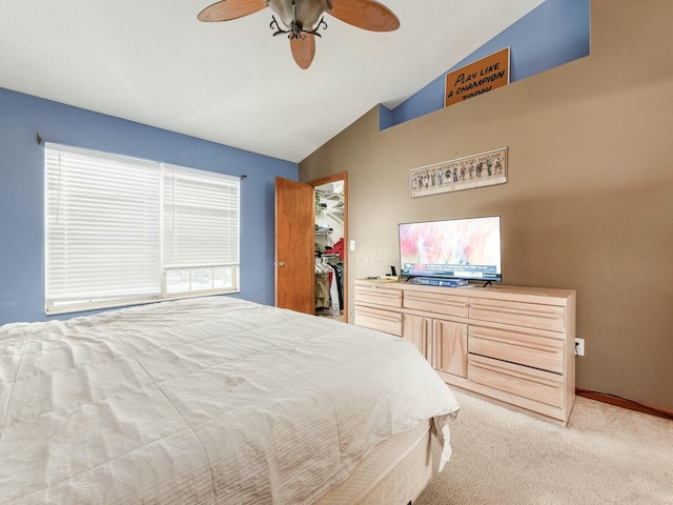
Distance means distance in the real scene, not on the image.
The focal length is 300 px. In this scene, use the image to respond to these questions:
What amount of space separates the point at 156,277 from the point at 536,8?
172 inches

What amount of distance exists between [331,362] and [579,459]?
155 centimetres

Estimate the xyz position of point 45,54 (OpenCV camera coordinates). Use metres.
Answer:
(-2.08, -1.42, 2.11)

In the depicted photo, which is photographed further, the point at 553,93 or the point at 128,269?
the point at 128,269

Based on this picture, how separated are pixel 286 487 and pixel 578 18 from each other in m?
3.55

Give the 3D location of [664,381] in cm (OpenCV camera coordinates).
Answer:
(213, 84, 192)

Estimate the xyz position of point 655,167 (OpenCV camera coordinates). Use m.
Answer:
(2.09, -0.55, 1.94)

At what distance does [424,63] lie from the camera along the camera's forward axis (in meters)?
2.92

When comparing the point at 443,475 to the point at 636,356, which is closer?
the point at 443,475

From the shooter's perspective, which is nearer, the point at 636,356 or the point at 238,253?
the point at 636,356

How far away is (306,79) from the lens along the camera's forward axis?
2.82 m

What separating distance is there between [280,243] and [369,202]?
1.29 m

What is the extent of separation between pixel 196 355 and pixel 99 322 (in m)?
0.94

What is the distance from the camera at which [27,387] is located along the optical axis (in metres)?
0.85

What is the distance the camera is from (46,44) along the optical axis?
6.72 ft

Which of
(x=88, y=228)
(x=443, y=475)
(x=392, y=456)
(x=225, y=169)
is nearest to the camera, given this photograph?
(x=392, y=456)

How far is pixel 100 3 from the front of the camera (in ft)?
6.04

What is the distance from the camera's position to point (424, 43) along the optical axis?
266 cm

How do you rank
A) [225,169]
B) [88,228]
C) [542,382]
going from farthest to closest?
[225,169]
[88,228]
[542,382]

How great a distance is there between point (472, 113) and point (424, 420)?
2.67 meters

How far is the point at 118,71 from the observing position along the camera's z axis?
7.68 feet

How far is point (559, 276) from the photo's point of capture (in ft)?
7.49

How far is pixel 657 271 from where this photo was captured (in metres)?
1.94
